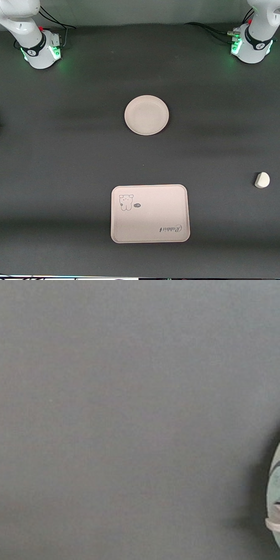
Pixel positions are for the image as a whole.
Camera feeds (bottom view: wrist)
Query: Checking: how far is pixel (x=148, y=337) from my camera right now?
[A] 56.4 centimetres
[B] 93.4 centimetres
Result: A
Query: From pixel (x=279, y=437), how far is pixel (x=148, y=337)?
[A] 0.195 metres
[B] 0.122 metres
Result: A
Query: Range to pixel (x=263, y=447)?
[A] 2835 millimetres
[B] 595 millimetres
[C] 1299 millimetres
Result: B
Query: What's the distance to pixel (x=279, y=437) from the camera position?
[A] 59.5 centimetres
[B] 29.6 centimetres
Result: A
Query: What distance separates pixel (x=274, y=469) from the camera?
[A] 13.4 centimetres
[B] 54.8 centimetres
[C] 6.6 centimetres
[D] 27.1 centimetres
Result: B
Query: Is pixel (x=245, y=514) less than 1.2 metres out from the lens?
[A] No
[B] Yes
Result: B
